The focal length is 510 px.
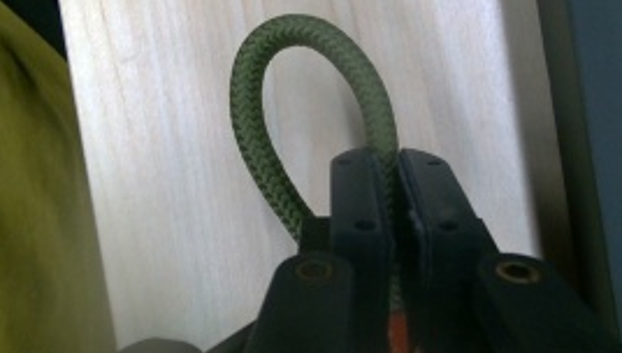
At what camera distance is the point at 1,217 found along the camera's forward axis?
196 millimetres

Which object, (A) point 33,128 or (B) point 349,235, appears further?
(A) point 33,128

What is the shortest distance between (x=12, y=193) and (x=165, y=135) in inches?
3.56

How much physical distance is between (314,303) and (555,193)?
0.289ft

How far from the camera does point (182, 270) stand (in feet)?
0.485

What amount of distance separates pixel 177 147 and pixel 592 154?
110 millimetres

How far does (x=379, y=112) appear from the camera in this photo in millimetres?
99

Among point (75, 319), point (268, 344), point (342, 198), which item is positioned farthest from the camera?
point (75, 319)

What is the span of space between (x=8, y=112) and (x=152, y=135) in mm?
93

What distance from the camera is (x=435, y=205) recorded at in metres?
0.081

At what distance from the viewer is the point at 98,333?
0.208m

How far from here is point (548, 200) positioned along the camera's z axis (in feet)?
0.413

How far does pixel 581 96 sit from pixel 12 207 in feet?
0.649

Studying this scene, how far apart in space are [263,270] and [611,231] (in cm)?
9.1

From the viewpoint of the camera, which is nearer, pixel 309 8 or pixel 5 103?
pixel 309 8

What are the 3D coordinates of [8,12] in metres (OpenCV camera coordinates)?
(-0.134, -0.073, 0.229)

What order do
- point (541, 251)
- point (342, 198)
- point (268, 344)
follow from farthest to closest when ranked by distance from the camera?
point (541, 251) → point (342, 198) → point (268, 344)

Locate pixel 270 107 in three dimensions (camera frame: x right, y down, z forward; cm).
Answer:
(-1.1, -1.9, 14.0)

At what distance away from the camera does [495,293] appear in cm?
6.4

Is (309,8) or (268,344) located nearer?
(268,344)

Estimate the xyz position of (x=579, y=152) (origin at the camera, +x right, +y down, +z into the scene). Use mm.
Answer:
(66, -6, 120)

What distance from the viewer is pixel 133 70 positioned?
148 millimetres

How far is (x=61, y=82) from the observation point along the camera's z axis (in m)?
0.224
